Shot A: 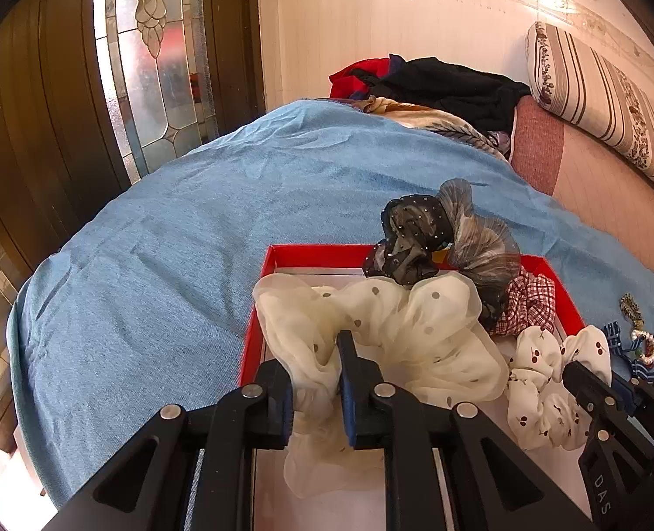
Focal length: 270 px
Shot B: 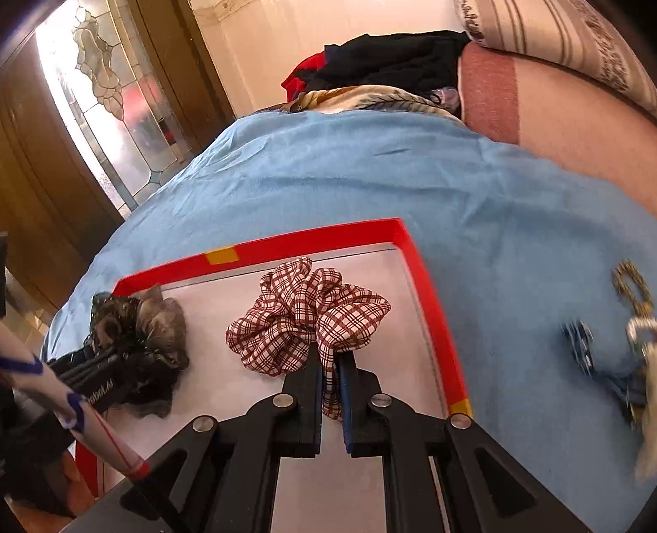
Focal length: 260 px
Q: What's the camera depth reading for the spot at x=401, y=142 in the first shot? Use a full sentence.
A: The distance between the lens and the spot at x=401, y=142 in the first shot is 421 mm.
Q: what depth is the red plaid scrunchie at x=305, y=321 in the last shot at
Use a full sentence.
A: Relative to the camera, the red plaid scrunchie at x=305, y=321 in the last shot sits at a depth of 121 mm.
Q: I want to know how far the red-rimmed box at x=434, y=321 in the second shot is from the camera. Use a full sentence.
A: Relative to the camera, the red-rimmed box at x=434, y=321 in the second shot sits at a depth of 132 mm.
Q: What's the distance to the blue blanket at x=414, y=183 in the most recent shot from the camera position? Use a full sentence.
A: From where the picture was taken, the blue blanket at x=414, y=183 in the most recent shot is about 248 mm away.
